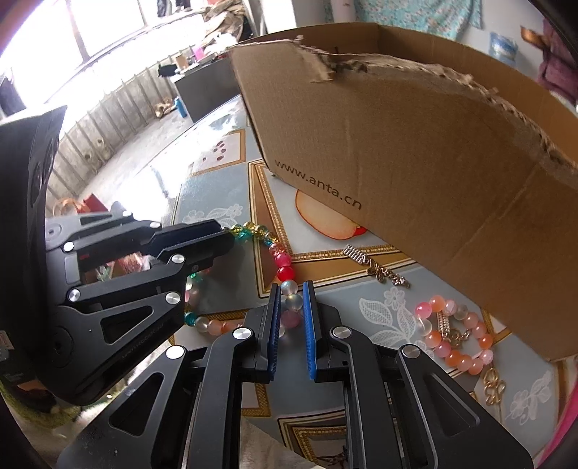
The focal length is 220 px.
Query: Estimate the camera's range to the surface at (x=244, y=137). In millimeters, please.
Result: 231 mm.
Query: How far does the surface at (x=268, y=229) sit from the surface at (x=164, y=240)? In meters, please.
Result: 0.073 m.
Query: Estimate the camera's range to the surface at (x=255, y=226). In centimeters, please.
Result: 15.9 cm.
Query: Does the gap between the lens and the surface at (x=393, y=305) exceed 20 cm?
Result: No.
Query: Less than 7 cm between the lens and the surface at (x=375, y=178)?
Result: No.
